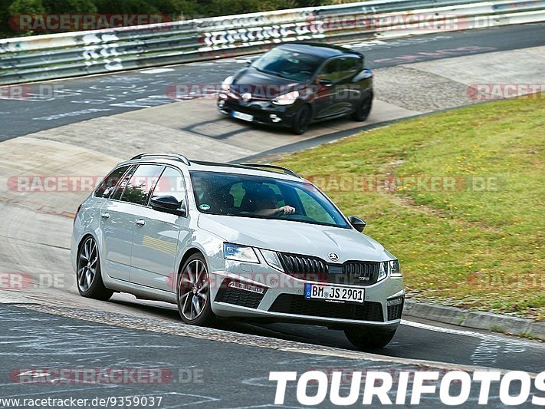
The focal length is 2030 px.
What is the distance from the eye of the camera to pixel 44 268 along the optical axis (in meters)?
26.6

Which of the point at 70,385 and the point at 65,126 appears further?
the point at 65,126

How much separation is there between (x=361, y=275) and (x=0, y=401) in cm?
666

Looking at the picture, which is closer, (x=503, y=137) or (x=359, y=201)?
(x=359, y=201)

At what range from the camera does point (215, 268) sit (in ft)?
58.2

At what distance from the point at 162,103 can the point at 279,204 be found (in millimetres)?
29327

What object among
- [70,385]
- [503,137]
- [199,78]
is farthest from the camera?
[199,78]

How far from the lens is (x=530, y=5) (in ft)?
246

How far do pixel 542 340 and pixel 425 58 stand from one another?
40.9 metres

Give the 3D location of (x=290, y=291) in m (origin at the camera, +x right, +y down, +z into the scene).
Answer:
(0.15, 0.74, 17.39)

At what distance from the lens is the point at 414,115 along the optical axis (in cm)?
4964

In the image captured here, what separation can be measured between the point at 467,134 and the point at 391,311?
24.4 m

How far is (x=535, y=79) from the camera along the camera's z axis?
56.6 m

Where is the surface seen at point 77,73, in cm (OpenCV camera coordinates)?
(-529, -355, 5485)

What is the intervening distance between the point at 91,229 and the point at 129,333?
6730 millimetres

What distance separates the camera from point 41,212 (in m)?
33.4

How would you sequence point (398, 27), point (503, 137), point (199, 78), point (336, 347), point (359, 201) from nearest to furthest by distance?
point (336, 347) < point (359, 201) < point (503, 137) < point (199, 78) < point (398, 27)

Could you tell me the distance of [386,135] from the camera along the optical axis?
44.1m

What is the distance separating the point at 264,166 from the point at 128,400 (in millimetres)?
10467

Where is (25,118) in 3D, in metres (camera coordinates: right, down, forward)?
(-5.44, -1.89, 44.63)

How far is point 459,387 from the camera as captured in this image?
13.2m

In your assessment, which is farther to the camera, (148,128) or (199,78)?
(199,78)

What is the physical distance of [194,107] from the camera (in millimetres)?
48367
